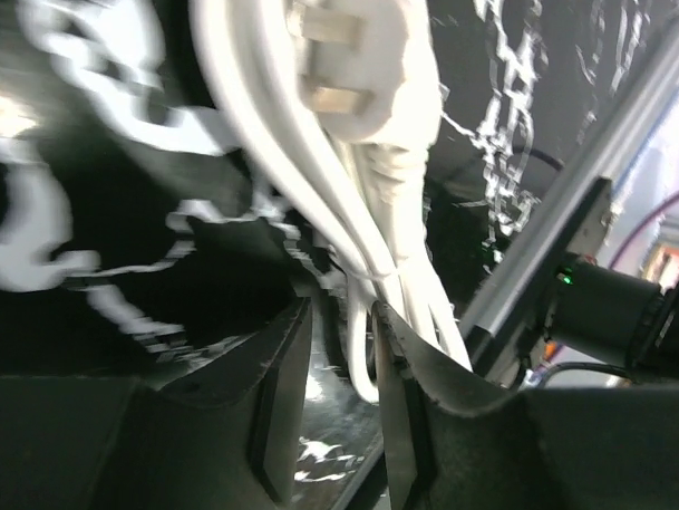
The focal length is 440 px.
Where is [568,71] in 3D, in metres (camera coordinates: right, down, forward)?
(0.131, -0.105, 0.245)

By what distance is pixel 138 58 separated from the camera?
95 millimetres

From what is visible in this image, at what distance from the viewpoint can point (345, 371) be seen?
0.599 feet

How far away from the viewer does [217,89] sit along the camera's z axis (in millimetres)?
96

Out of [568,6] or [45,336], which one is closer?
[45,336]

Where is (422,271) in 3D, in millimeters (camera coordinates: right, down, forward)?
(30, 6, 156)

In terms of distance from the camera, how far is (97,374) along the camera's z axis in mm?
110

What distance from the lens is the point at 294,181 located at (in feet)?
0.367

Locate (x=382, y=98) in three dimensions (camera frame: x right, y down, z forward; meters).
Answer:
(0.010, -0.036, 0.101)

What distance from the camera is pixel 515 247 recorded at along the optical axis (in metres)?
0.269

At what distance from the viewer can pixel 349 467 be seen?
210 millimetres

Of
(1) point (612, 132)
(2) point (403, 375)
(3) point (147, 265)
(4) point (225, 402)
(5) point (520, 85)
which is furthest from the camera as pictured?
(1) point (612, 132)

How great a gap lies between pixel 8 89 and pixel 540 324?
12.17 inches

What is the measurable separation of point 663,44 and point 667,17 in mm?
27

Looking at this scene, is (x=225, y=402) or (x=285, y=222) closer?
(x=225, y=402)

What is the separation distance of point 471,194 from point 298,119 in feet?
0.431

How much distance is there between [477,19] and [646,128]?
1.010 ft

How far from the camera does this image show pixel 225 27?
9.2 cm

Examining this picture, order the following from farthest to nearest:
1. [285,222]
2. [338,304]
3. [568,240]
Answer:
[568,240] > [338,304] > [285,222]

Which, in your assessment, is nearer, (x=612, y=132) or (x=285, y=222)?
(x=285, y=222)

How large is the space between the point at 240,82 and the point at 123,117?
1.06 inches

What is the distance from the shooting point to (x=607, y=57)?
277 mm

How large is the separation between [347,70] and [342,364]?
0.118 meters
